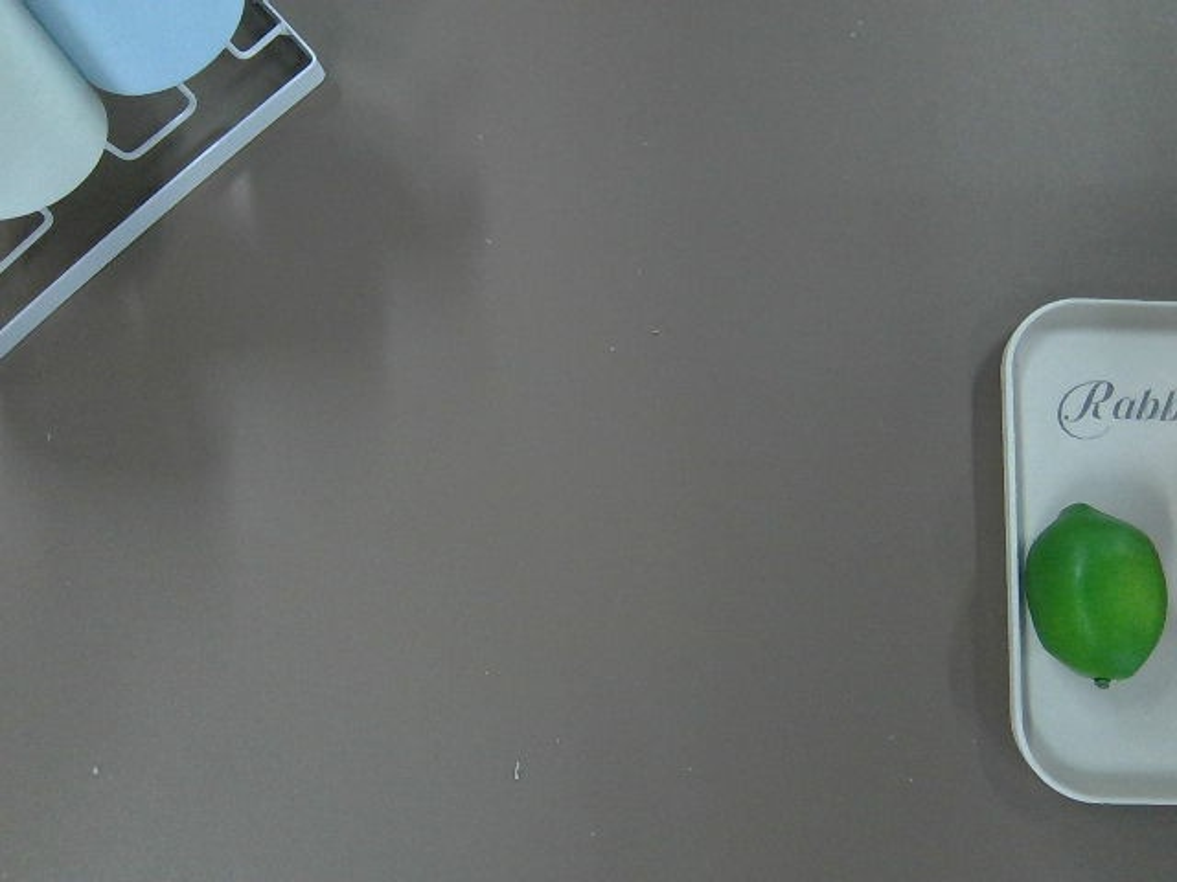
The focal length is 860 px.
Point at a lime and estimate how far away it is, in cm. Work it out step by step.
Location: (1097, 598)
Opposite edges: (1054, 654), (1138, 529)
Span in pixels = sqrt((1138 - 1054)**2 + (654 - 529)**2) = 151 px
Actual span ~ 6.0 cm
Distance from the camera = focal length * actual span / span in pixels = 860 * 6.0 / 151 = 34.2 cm
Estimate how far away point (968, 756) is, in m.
0.376
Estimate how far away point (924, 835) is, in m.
0.372
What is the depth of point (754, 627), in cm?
38.3
